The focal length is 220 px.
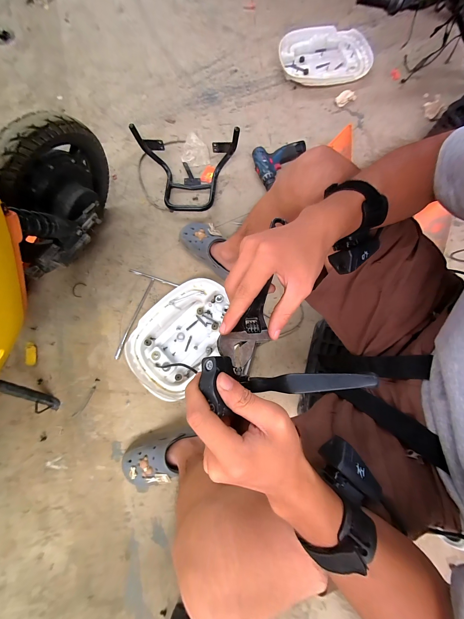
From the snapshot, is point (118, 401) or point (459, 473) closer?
point (459, 473)

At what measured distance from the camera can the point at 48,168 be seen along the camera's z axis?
1.666ft

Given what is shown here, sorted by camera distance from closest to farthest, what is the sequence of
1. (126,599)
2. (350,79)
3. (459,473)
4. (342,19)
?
(459,473) → (126,599) → (350,79) → (342,19)

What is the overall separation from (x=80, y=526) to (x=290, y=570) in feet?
2.197

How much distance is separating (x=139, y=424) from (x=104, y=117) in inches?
45.21

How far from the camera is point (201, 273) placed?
2.431ft

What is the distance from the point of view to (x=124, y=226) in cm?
77.3

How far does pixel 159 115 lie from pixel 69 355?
95.9 centimetres

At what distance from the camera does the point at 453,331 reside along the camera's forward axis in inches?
9.46

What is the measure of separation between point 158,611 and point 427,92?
186.7cm

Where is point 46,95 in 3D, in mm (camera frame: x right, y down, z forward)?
(-755, -869, 907)

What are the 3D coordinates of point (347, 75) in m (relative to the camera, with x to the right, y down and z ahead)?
(0.463, -0.934, 0.891)

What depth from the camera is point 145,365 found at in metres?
0.668

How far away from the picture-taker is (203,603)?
0.202 m

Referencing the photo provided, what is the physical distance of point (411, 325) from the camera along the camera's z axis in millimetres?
342

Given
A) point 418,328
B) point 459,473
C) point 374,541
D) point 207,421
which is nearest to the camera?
point 207,421

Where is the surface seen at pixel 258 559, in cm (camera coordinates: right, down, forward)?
(2.6, 24.4, 21.8)

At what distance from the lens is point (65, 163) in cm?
53.7

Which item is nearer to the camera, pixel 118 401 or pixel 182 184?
pixel 118 401

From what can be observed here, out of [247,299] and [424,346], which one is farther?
[424,346]

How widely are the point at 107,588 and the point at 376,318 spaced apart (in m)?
0.897

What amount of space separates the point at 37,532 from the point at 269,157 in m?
1.303

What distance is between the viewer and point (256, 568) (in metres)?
0.215
